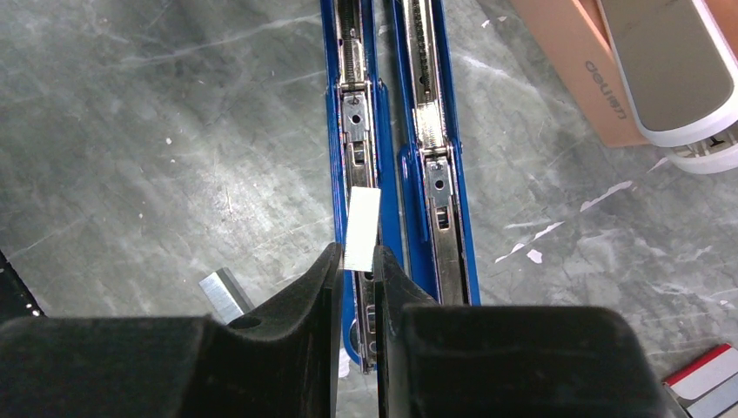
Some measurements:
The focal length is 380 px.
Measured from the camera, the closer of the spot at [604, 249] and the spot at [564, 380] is the spot at [564, 380].
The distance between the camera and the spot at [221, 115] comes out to 20.2 centimeters.
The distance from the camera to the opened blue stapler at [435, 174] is 17.6 centimeters.
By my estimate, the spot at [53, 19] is 20.1 centimeters from the camera.
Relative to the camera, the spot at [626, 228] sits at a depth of 20.1 centimeters.
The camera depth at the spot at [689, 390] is 19.8 centimeters.
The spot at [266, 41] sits 19.8 centimeters from the camera.
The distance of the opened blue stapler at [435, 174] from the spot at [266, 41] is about 11.4 centimeters.
